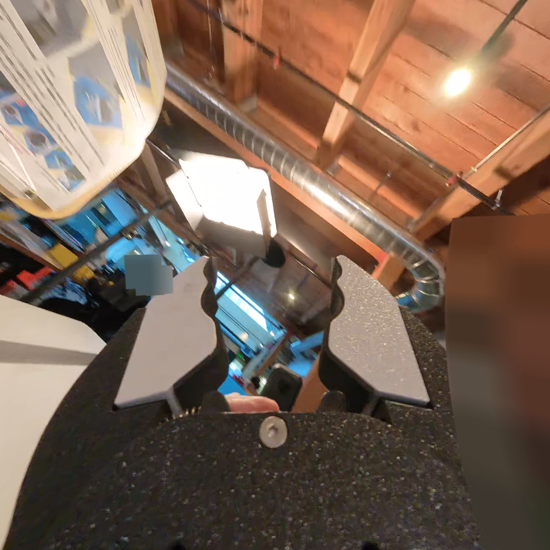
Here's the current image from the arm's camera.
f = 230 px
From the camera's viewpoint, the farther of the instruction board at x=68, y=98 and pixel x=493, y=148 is pixel x=493, y=148.
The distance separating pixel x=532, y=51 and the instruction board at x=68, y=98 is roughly 2.38 metres.
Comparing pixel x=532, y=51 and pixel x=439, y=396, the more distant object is pixel x=532, y=51.
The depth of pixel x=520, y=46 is 1.40 metres.
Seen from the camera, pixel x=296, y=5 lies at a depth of 1.93 metres.
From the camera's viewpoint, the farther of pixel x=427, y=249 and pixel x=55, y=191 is pixel x=427, y=249.
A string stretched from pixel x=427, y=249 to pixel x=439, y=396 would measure 2.24 metres.
